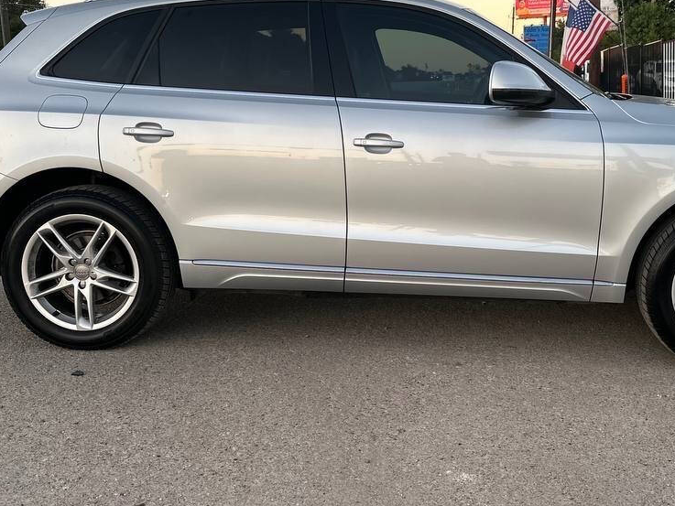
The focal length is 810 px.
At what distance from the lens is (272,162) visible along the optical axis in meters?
3.92

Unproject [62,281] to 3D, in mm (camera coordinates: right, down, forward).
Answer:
(-1376, 137, 4254)

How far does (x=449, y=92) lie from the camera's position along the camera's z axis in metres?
3.90

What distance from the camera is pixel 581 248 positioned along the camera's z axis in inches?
149

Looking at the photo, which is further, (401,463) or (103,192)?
(103,192)

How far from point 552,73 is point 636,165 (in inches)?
23.9

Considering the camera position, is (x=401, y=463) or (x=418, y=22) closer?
(x=401, y=463)

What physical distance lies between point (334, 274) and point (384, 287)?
0.25 metres

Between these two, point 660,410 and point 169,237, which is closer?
point 660,410

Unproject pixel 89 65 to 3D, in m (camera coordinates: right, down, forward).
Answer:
(-1.26, -0.96, 4.23)

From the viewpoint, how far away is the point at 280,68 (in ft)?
13.3

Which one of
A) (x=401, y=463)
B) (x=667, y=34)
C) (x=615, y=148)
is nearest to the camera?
(x=401, y=463)

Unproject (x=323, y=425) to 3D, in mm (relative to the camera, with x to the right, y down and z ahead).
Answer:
(-51, 703, 3392)

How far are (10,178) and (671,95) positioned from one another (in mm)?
15222

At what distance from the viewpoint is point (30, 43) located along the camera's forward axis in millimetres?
4318

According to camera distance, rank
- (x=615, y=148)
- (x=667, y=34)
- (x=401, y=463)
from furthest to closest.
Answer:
(x=667, y=34) → (x=615, y=148) → (x=401, y=463)

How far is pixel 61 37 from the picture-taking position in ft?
14.0

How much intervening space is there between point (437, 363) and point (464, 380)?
0.82 ft

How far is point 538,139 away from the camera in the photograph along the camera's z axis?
3717 mm

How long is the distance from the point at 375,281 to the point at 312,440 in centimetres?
98

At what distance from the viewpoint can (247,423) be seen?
11.3 ft

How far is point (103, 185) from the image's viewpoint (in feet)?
13.8

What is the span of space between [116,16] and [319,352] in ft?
6.63
